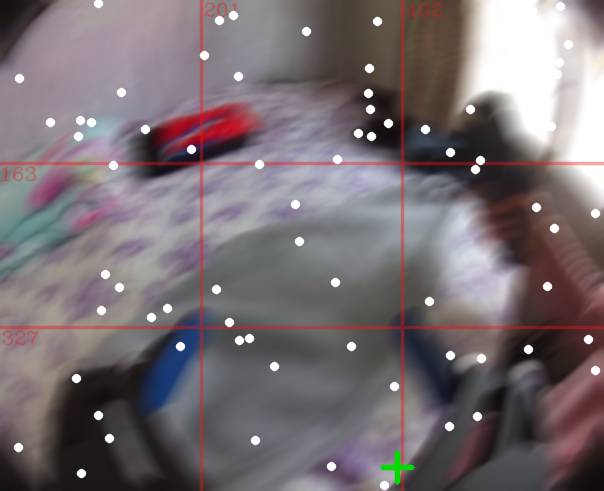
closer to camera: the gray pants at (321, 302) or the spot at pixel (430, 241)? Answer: The gray pants at (321, 302).
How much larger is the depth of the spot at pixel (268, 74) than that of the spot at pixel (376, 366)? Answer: 18.6 inches.
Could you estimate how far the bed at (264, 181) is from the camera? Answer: 16.6 inches.
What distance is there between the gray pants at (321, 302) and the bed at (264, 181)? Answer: 10.9 inches.
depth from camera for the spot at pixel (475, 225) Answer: 15.6 inches.
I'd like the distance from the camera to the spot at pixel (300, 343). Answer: 7.8 inches.
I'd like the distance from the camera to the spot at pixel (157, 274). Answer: 9.3 inches.
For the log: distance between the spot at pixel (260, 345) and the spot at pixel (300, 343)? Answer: 1.4 inches.
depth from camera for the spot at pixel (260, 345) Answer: 7.4 inches.
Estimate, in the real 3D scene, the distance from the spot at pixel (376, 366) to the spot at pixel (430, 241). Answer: 8.7 inches.
